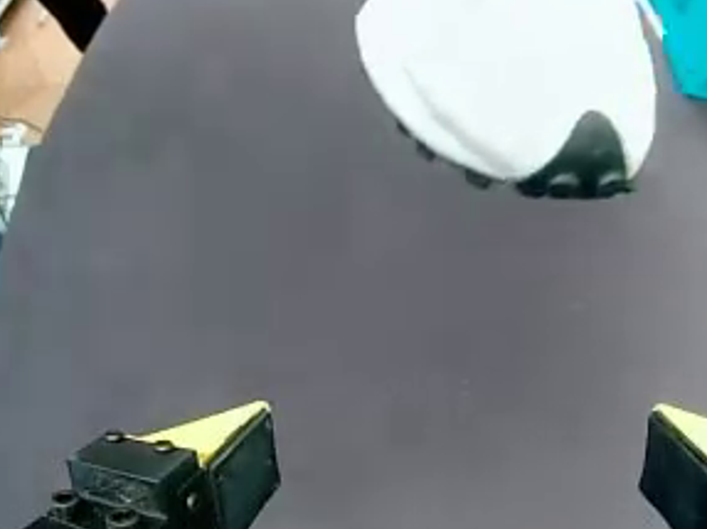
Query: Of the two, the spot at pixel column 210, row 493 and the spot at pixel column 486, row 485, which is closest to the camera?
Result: The spot at pixel column 210, row 493
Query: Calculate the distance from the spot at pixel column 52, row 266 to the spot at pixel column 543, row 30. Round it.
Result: 0.40 meters
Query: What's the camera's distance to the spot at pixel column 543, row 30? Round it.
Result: 0.14 meters
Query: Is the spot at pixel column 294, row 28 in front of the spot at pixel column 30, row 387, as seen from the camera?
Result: No
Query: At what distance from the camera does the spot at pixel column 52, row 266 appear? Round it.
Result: 0.38 meters
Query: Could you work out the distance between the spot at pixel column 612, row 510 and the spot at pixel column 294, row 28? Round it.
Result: 0.51 meters
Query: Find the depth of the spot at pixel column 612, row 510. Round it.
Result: 0.30 meters
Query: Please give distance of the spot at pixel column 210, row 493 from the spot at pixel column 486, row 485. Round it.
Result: 0.27 meters
